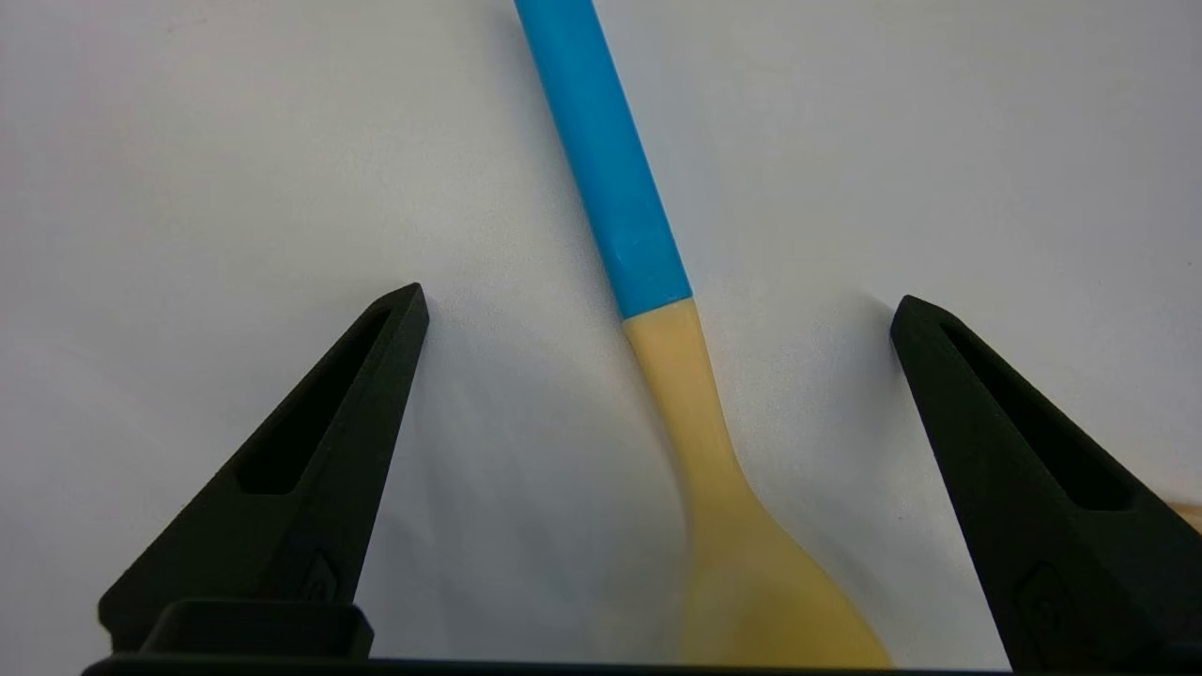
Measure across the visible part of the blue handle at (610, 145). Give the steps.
Actual size ≈ 1.5 cm
Endpoints: (568, 160), (638, 136)
Size in the image = √((638 - 568)² + (160 - 136)²) = 74 px
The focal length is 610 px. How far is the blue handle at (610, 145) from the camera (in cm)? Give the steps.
Distance from the camera = focal length · actual size / size in the image = 610 · 1.5 / 74 = 12.4 cm
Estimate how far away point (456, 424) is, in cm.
13.1
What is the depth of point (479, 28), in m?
0.146
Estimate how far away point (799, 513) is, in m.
0.131
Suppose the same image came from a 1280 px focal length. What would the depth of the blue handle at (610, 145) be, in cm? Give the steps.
Distance from the camera = focal length · actual size / size in the image = 1280 · 1.5 / 74 = 25.9 cm
